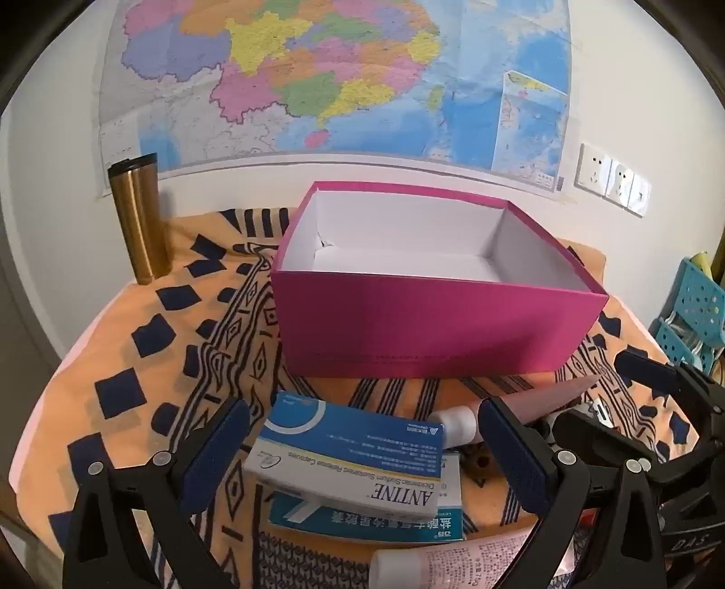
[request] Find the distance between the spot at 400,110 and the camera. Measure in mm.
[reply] 320mm
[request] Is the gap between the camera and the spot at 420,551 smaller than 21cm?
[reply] yes
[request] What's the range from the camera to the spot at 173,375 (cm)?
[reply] 21.8cm
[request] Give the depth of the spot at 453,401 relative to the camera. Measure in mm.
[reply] 225mm
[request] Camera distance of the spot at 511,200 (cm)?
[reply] 39.4cm
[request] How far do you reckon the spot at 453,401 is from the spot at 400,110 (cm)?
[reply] 38.6cm
